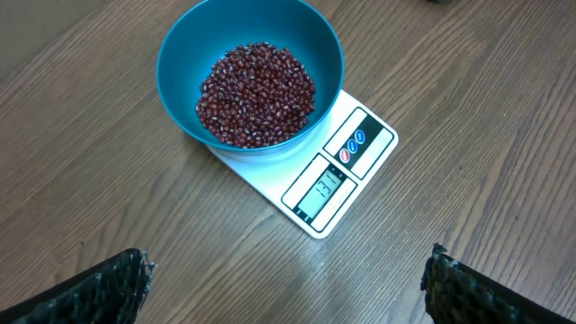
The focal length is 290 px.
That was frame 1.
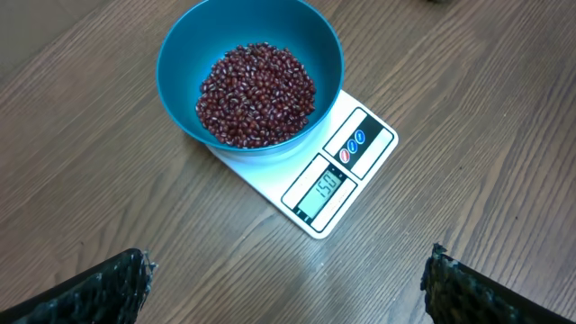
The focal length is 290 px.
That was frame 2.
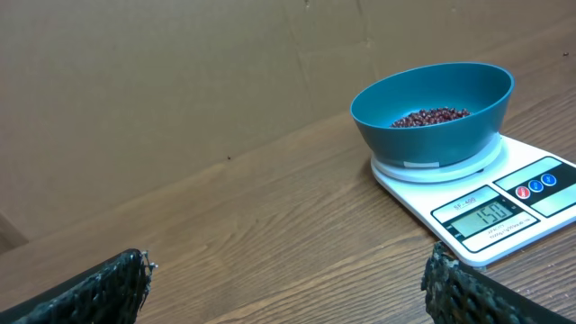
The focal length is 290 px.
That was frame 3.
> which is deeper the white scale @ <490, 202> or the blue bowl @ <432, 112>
Farther: the blue bowl
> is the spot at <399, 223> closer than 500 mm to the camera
Yep
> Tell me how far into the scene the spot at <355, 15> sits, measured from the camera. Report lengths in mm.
562 mm or so.
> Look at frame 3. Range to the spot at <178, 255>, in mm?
The spot at <178, 255> sits about 399 mm away.
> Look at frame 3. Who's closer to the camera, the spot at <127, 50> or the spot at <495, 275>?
The spot at <495, 275> is in front.
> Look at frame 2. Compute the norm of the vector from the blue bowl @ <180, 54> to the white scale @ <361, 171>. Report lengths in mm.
Just about 220 mm.
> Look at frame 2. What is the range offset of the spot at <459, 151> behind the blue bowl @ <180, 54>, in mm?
It's 58 mm farther away.
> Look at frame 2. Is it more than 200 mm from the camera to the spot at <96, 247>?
Yep
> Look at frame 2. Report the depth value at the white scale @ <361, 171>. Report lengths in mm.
Estimated at 319 mm.
